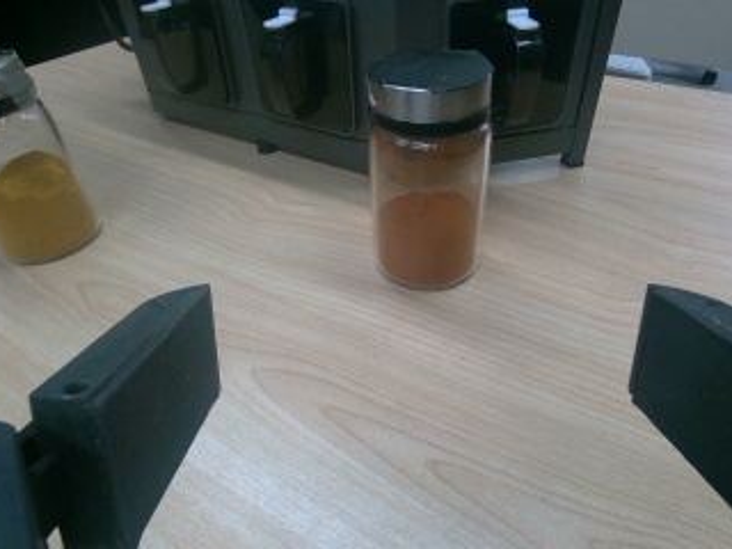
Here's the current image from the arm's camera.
How far apart, point to point, are the dark-lidded jar @ 428,172 and the surface at 703,417?
a: 84 millimetres
b: 166 millimetres
c: 653 millimetres
d: 329 millimetres
=> b
Please report how much more distance separates the camera from the surface at 529,355 than from the surface at 703,417.
a: 87 millimetres
b: 155 millimetres
=> b
how far away is the surface at 170,172 from the surface at 529,355
a: 419 millimetres
b: 588 millimetres
c: 213 millimetres
d: 299 millimetres
=> d
Along the viewing direction, how far away is the surface at 557,458?
a: 193 millimetres
b: 92 millimetres
=> a
Estimate the distance from the camera to the dark-lidded jar @ 428,172.
a: 459 millimetres
b: 228 millimetres
=> b
hey which is further back, the surface at 298,513 or the surface at 431,202
a: the surface at 431,202
b: the surface at 298,513
=> a
Pick the farther one: the surface at 547,259 or the surface at 170,172.
a: the surface at 170,172
b: the surface at 547,259
=> a
For the log: distance between the surface at 557,458 and the surface at 547,259?
a: 128 millimetres
b: 347 millimetres
c: 570 millimetres
d: 211 millimetres
=> a
